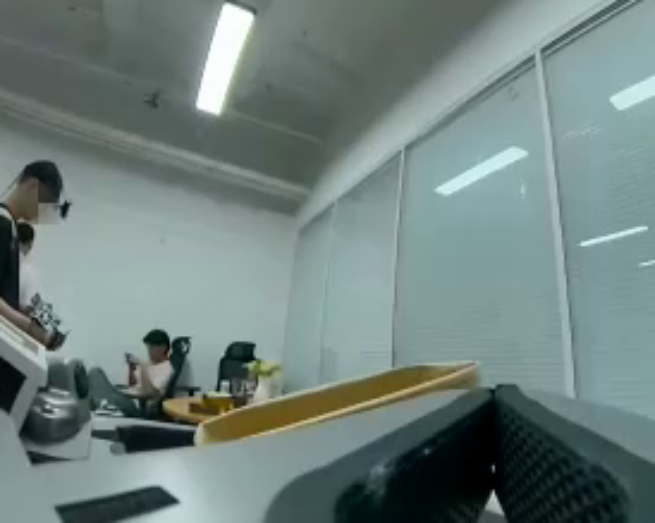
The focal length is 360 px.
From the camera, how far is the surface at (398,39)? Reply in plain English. From the viewpoint of this photo, the surface at (398,39) is 106.6in away.
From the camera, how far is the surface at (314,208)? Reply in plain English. From the viewpoint of this photo, the surface at (314,208) is 150.3in away.
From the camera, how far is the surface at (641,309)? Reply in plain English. From the viewpoint of this photo, the surface at (641,309) is 28.4in away.
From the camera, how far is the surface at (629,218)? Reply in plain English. From the viewpoint of this photo, the surface at (629,218) is 30.5in away.
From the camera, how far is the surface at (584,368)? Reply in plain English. From the viewpoint of this photo, the surface at (584,368) is 34.5in away.
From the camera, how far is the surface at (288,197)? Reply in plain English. From the viewpoint of this photo, the surface at (288,197) is 164.3in away.
